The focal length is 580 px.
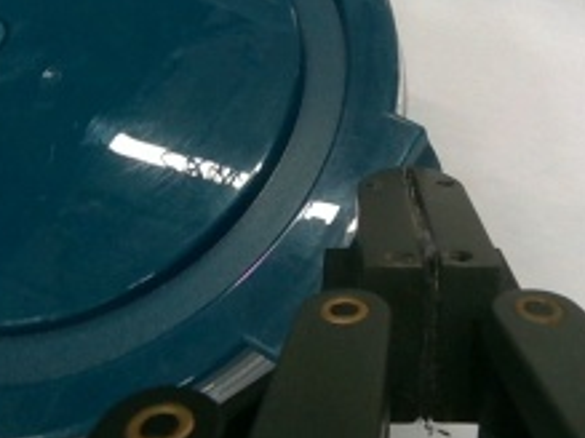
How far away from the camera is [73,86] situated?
158 mm

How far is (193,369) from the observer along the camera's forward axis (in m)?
0.100

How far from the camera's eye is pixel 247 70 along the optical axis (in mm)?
144

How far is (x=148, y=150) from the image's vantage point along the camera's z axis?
0.453 feet

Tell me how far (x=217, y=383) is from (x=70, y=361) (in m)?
0.028

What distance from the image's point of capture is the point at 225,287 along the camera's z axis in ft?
0.360

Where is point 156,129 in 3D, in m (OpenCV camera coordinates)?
(-0.032, -0.021, 0.141)

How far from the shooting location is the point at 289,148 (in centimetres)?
12.8

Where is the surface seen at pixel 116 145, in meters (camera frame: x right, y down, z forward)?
(-0.041, -0.018, 0.142)

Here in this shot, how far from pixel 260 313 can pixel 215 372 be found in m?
0.012

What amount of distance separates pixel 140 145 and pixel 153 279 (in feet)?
0.127

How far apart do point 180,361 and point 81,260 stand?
3.6cm

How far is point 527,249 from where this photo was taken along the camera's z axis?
0.164 m

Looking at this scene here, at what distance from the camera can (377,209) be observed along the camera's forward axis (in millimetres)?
92

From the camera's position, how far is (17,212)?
137 mm

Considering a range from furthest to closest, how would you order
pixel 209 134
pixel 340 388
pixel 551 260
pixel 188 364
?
pixel 551 260 → pixel 209 134 → pixel 188 364 → pixel 340 388

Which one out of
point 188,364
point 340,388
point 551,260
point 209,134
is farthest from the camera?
point 551,260

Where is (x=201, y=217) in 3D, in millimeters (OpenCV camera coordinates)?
(-18, 0, 121)

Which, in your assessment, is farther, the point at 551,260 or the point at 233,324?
the point at 551,260

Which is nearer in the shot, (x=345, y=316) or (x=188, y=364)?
(x=345, y=316)

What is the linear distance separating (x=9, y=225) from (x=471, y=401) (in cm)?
10.7

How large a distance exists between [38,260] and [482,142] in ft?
0.425
